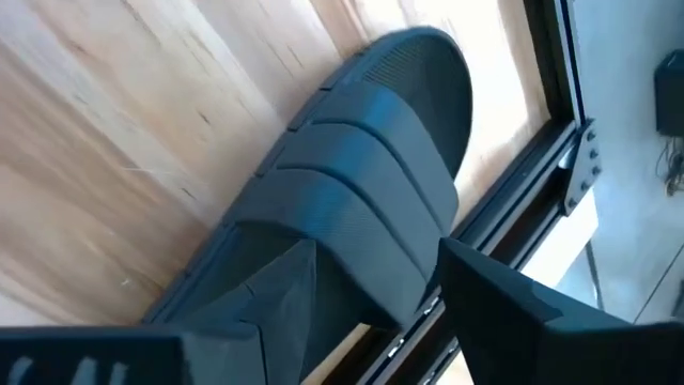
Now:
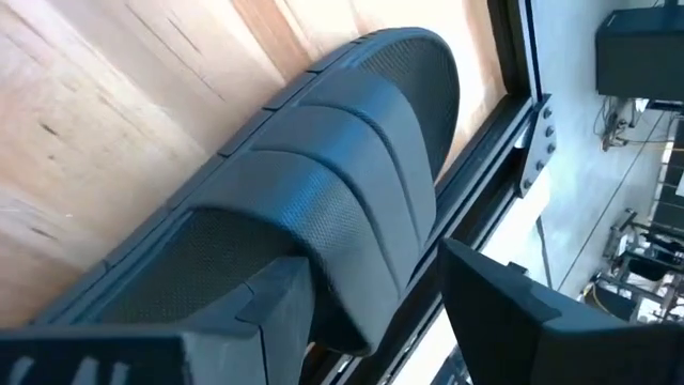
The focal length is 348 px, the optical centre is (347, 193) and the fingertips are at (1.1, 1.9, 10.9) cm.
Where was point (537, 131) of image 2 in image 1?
[580, 152]
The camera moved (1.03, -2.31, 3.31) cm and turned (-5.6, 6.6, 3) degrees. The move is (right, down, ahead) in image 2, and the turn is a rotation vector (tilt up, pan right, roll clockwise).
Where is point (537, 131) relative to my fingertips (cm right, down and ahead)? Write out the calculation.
Same point in image 1: (580, 152)
Lens distortion: small
Corrected for the turn = (580, 152) rotated by (5.6, -6.6, -3) degrees = (526, 110)
Shift in y = 110 - 131 = -21 px
Pixels from centre = 110 - 193 = -83 px
Depth = (focal length · move down - pixels from centre · move ahead) / shift = (348 · (-2.31) - (-83) · 3.31) / (-21) = (-803.88 - (-274.73)) / (-21) = -529.15 / (-21) = 25.2 cm
Right of the camera = (x - centre x) · depth / focal length = (537 - 347) · 25.2 / 348 = 13.8 cm
Down from the camera = (y - centre y) · depth / focal length = (131 - 193) · 25.2 / 348 = -4.5 cm
Offset = (right, down, depth) - fingertips = (13.8, -4.5, 25.2) - (1.1, 1.9, 10.9) = (12.7, -6.4, 14.3) cm
Between the fingers? no
